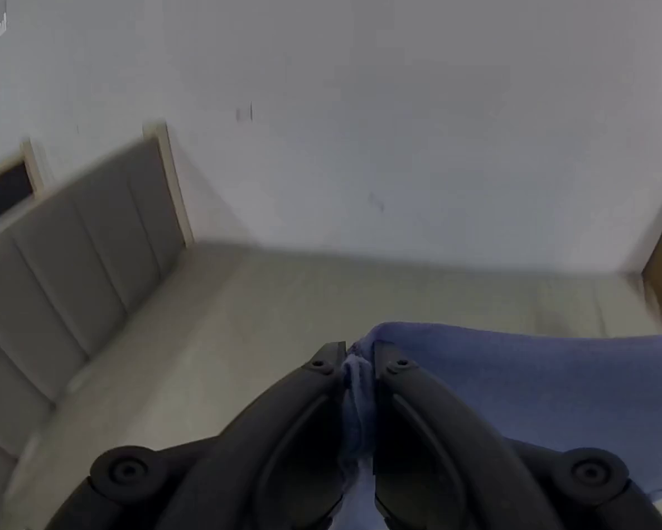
Q1. Where along the depth axis is the spot at 579,197, counting from the camera? Round it.
A1. 0.61 m.

Q2. does the spot at 143,70 exceed 1.1 m in distance from the camera
Yes or no?
A2. No.

Q3. does the spot at 197,119 exceed 1 m in distance from the camera
Yes or no?
A3. No.

Q4. Camera-to-spot at 210,284 range? Round it.
A4. 0.79 m.

